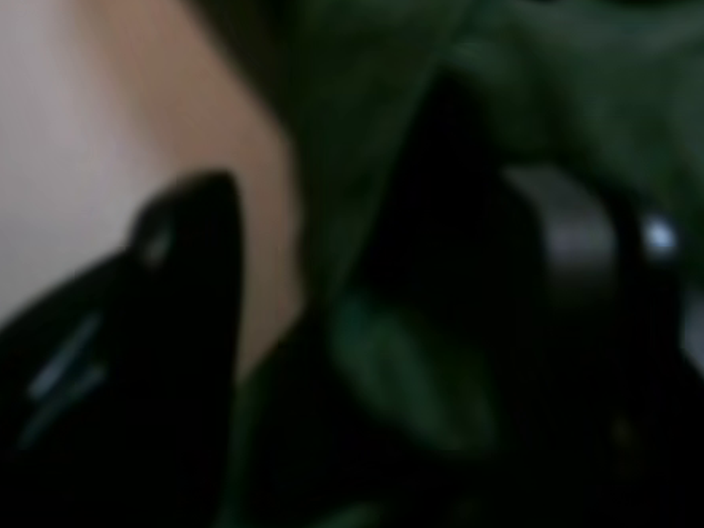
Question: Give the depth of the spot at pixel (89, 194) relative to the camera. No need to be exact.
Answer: 15 centimetres, roughly.

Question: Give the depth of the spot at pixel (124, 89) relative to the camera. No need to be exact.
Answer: 16 centimetres, roughly.

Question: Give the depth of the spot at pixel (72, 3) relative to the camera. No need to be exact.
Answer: 17 centimetres, roughly.

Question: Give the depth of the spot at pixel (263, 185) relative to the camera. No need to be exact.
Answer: 15 centimetres, roughly.

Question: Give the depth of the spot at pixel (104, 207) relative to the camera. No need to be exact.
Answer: 15 centimetres, roughly.

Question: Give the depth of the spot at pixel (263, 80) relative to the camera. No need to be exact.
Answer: 16 centimetres, roughly.

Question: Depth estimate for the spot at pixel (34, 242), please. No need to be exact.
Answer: The depth is 15 centimetres.

